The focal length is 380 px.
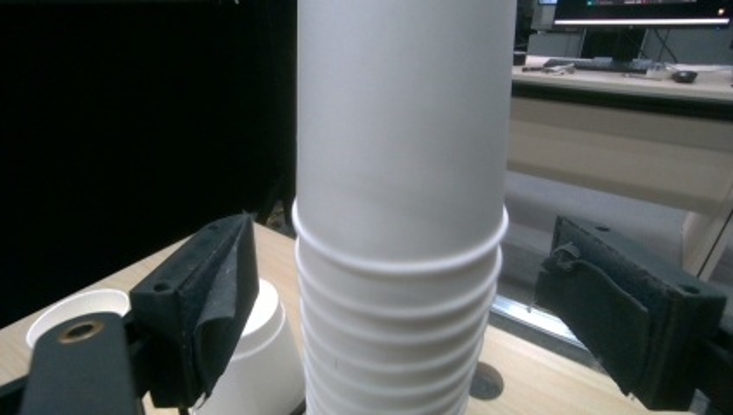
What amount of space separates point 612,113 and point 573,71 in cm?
24.5

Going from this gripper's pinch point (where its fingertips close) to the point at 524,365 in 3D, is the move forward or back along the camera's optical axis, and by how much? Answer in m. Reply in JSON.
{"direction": "forward", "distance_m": 0.316}

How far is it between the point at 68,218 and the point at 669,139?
177.0 centimetres

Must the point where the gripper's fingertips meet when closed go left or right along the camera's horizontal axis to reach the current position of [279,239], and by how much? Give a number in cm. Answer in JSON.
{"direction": "left", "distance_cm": 16.1}

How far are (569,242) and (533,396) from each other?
0.383m

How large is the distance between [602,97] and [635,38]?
0.415 m

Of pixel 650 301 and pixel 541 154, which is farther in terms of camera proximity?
pixel 541 154

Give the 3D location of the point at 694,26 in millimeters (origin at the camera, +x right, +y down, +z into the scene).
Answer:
(1287, -707, 1467)

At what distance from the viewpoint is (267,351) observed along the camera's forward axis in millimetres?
232

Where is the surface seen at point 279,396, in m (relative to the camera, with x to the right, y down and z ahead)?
(-0.057, 0.126, 0.248)

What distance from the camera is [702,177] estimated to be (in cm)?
127.0

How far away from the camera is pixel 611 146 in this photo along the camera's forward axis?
137.3 cm

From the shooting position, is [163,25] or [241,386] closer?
[241,386]

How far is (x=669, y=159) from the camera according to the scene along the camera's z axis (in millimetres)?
1302

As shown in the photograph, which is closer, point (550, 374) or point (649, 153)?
point (550, 374)

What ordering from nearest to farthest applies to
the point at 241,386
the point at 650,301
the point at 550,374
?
the point at 650,301 → the point at 241,386 → the point at 550,374

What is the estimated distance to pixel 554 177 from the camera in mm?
1520

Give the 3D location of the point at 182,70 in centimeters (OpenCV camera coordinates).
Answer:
(-44.9, -33.6, 91.5)

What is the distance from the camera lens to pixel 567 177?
1.487m

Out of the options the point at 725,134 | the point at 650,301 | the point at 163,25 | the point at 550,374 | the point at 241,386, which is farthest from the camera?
the point at 725,134

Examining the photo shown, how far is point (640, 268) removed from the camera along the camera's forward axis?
68mm

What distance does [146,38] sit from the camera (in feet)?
2.737

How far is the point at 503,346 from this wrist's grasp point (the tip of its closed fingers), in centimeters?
41.0

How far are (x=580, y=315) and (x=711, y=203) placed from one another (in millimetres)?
1658

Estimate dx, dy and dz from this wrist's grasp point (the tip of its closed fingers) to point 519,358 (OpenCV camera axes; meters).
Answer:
(0.171, 0.171, 0.326)

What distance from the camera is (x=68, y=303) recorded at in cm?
40.5

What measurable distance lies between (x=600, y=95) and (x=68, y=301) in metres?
1.541
